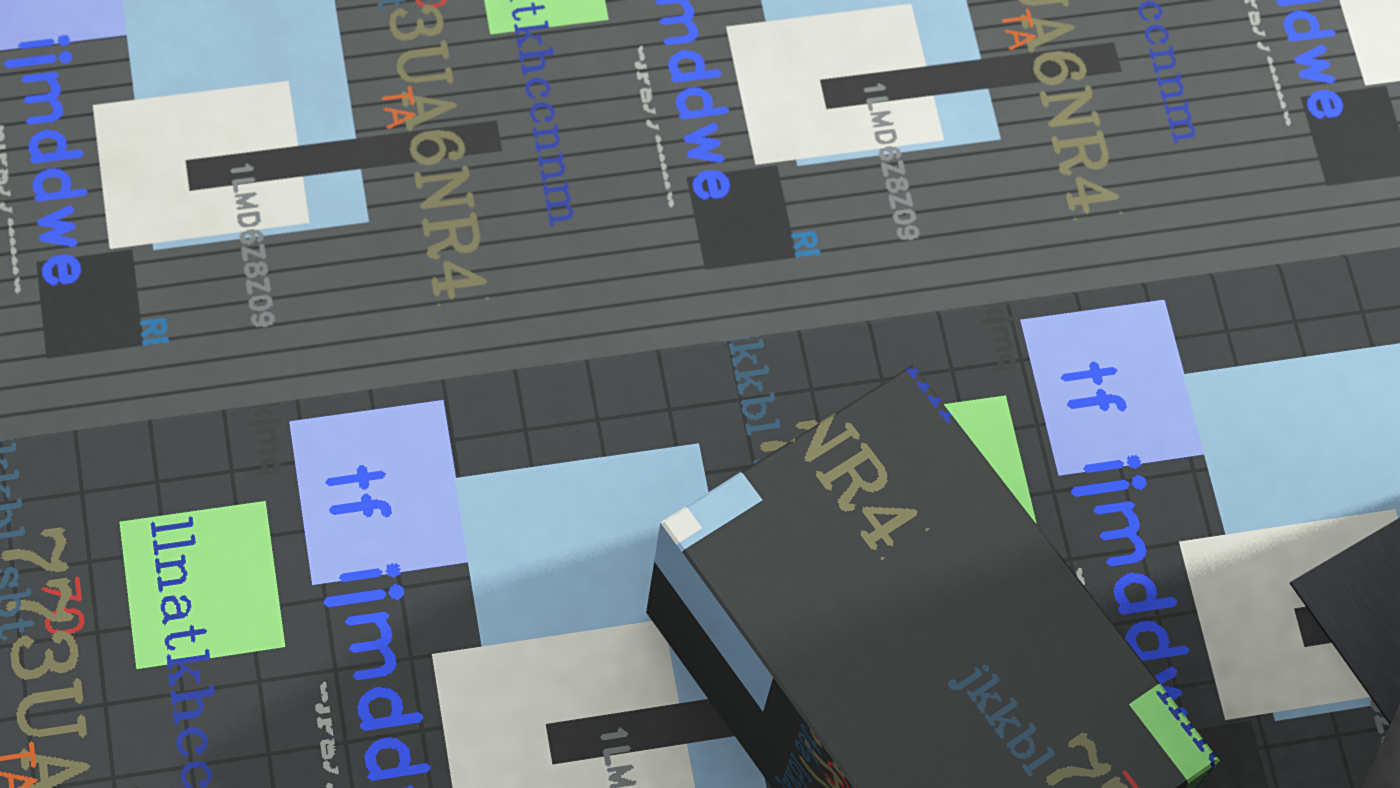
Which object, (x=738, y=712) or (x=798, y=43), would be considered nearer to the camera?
(x=738, y=712)

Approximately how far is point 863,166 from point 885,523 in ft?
2.914

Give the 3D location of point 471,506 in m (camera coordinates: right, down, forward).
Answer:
(-0.061, 0.030, 0.807)

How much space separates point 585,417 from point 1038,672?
15.8cm

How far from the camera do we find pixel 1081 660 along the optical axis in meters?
0.730

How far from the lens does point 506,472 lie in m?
0.812

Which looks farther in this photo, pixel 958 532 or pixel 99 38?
pixel 99 38

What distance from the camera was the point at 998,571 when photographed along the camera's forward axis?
73.8 cm

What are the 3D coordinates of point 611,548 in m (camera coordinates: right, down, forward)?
(-0.024, 0.041, 0.805)

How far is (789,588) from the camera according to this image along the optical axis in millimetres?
732

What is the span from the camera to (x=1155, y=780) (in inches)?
28.31

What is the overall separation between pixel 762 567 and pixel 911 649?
41 mm

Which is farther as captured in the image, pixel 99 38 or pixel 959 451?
pixel 99 38

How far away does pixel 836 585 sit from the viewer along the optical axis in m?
0.733

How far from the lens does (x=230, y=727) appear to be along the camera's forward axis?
77.9 cm

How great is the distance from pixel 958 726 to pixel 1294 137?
98.0cm

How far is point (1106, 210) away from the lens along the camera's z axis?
5.295ft

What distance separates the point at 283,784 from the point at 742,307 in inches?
32.51

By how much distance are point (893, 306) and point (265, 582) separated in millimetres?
822

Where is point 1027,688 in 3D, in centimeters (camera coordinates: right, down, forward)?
(7.9, 7.1, 72.6)

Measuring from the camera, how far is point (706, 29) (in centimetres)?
164.1
